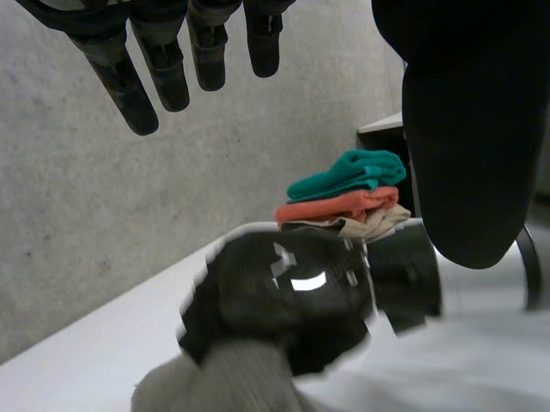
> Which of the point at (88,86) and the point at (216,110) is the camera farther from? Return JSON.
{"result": "point at (216,110)"}
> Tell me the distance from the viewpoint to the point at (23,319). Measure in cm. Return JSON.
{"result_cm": 57}
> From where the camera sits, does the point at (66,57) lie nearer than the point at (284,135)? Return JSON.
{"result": true}
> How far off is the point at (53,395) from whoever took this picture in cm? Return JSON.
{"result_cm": 43}
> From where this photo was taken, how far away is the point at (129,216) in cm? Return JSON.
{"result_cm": 73}
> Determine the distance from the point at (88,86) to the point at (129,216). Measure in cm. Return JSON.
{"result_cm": 28}
